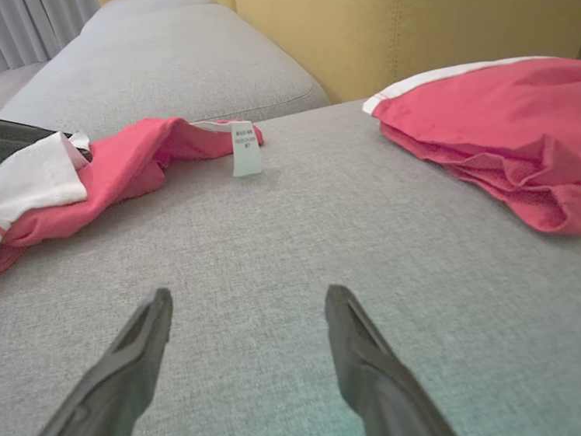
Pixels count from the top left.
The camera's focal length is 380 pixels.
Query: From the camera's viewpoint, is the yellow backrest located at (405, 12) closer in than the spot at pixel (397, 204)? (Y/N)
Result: N
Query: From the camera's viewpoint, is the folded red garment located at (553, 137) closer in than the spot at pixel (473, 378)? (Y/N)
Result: N
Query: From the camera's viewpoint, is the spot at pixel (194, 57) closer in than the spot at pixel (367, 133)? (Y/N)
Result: N
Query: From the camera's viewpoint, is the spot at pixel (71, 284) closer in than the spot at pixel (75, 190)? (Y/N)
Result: Y
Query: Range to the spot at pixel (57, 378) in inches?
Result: 5.2 inches
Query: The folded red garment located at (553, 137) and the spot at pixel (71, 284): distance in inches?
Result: 9.3 inches
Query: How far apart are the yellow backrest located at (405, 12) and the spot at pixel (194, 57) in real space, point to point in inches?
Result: 12.8 inches
